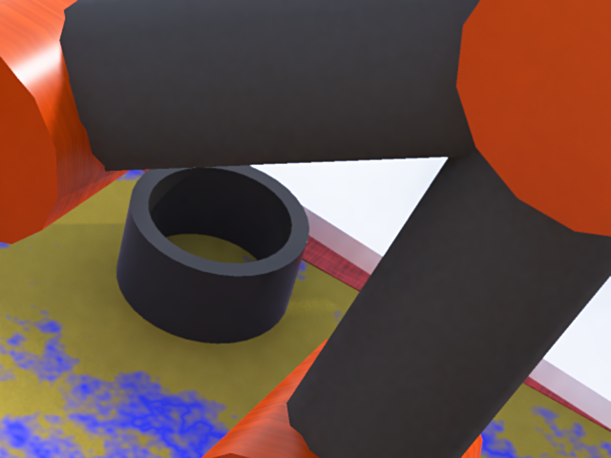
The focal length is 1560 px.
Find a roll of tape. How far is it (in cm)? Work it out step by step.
Location: (200, 284)
Edges: (123, 233), (298, 268)
Apparent size = sqrt((298 - 123)^2 + (268 - 233)^2) = 178 px
True size ≈ 9.2 cm
Depth = focal length * true size / apparent size = 1560 * 9.2 / 178 = 80.6 cm
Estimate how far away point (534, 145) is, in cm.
43.2
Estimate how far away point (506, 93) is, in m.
0.430
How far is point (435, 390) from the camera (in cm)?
51.7
